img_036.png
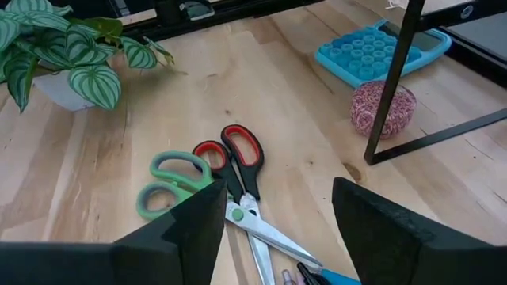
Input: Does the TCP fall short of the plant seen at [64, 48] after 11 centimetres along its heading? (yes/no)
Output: Yes
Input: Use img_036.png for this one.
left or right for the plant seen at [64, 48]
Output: left
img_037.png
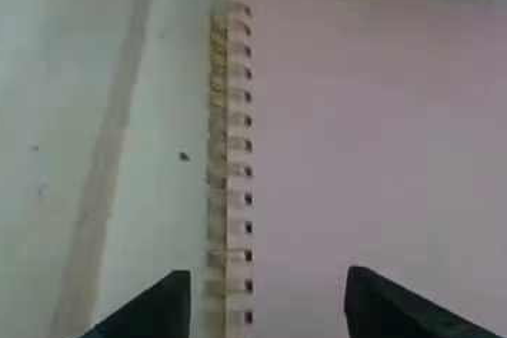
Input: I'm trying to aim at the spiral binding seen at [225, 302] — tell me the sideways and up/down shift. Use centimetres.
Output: 1.1 to the left, then 2.0 down
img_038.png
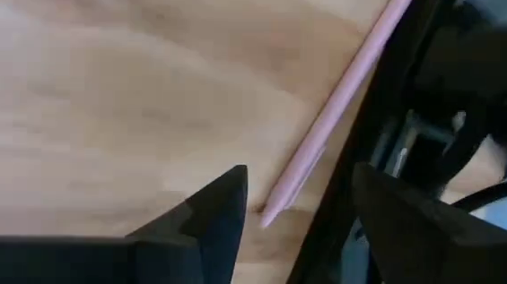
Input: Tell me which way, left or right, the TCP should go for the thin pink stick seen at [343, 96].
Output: right
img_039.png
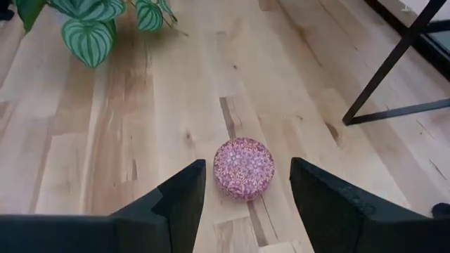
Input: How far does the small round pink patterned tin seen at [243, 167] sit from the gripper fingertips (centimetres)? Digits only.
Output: 12.0
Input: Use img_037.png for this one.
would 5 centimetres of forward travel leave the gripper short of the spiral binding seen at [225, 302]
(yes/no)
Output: No
